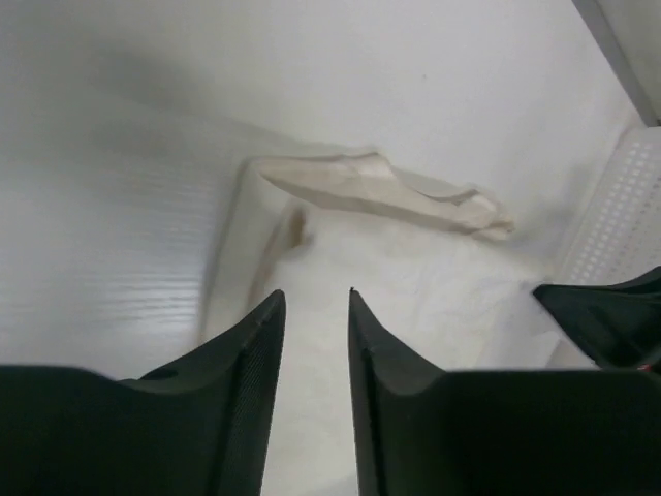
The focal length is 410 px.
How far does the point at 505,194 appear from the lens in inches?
14.23

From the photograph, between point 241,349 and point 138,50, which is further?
point 138,50

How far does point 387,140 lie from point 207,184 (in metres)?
0.11

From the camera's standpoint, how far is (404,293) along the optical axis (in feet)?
1.05

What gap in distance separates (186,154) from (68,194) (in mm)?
46

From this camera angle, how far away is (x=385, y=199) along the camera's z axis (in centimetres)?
25.9

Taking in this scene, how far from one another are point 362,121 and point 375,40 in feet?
0.13

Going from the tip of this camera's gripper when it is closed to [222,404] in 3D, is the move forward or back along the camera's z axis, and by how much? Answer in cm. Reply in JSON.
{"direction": "back", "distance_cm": 8.4}

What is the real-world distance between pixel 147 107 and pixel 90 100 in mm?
19

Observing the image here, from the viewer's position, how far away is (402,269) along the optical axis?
303 mm

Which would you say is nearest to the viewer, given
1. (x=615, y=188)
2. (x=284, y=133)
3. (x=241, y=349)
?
(x=241, y=349)

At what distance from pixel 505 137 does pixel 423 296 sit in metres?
0.14

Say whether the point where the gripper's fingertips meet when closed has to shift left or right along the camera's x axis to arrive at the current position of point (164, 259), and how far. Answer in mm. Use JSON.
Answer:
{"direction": "left", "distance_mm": 68}

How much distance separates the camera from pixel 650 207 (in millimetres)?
510

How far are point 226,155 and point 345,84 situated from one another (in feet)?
0.24

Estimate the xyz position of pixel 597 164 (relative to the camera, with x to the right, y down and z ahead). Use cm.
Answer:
(32.1, -10.5, 48.3)

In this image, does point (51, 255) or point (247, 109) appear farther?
point (247, 109)

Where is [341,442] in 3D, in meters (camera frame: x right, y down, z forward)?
(0.010, 0.169, 0.358)

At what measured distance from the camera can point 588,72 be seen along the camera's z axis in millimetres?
369

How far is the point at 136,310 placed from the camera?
181mm

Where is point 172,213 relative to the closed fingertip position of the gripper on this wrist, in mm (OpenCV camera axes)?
(-61, -33, 24)

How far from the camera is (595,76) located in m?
0.38

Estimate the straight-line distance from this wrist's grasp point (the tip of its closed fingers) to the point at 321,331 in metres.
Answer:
0.13

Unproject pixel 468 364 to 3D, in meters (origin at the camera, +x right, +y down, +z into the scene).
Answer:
(0.159, 0.130, 0.466)

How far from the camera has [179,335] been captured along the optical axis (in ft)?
0.66

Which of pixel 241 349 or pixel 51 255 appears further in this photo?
pixel 51 255

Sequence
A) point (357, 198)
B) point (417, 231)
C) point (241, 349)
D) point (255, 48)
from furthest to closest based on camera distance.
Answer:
point (417, 231) → point (357, 198) → point (255, 48) → point (241, 349)
